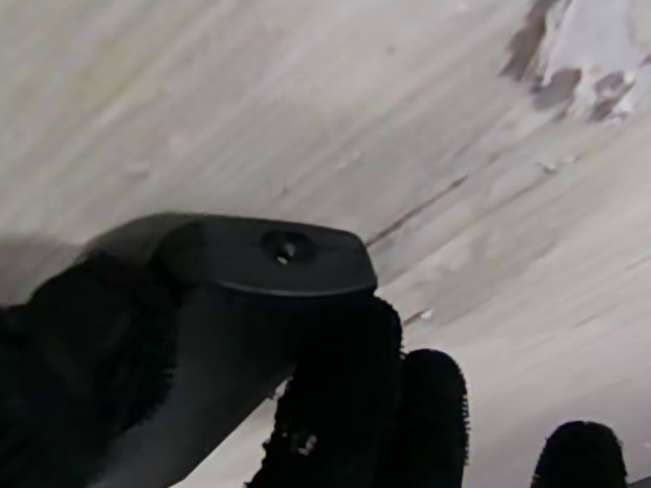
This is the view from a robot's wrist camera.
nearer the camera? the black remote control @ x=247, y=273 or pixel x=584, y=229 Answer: black remote control @ x=247, y=273
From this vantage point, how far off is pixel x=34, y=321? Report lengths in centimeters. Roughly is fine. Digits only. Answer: 7
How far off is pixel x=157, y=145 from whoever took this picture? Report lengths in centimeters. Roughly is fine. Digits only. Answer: 9
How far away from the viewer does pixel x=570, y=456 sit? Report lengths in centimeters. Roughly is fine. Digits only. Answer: 13
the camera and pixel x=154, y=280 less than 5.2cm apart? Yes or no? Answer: no
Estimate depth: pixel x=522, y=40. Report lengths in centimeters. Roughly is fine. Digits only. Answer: 10
